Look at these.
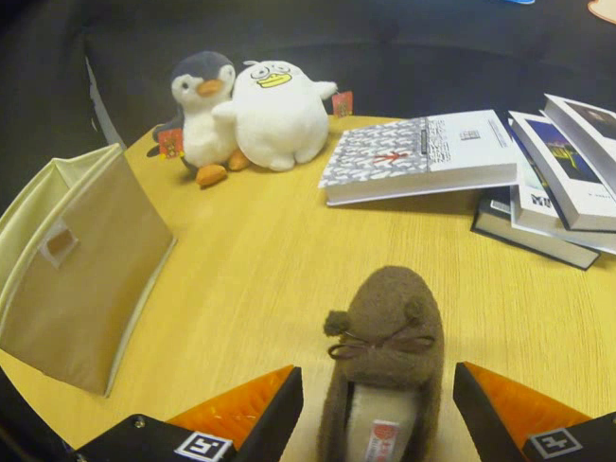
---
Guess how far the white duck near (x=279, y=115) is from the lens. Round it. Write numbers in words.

Forty-two centimetres.

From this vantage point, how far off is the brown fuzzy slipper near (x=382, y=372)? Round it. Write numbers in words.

Sixteen centimetres.

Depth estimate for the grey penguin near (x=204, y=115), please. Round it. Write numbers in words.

Forty-three centimetres.

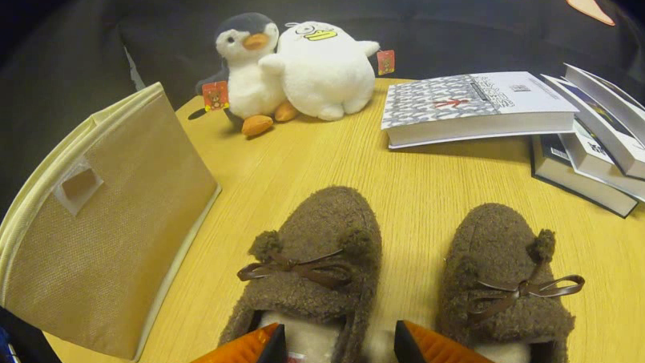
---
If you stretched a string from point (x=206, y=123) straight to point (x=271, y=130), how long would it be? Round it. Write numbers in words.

Twenty-one centimetres.

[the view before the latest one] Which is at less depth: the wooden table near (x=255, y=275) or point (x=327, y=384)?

Point (x=327, y=384).

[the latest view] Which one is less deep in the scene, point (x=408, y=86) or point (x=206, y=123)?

Point (x=408, y=86).

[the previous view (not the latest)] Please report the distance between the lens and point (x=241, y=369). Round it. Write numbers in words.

Twenty-seven centimetres.

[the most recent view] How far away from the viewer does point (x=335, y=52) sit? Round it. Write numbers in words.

Thirty-five centimetres.

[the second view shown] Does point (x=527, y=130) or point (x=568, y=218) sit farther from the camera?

Point (x=527, y=130).

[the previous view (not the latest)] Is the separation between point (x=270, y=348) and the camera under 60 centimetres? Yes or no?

Yes.

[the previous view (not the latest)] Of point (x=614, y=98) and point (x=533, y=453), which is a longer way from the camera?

Point (x=614, y=98).

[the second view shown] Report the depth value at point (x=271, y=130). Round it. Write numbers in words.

Forty-three centimetres.

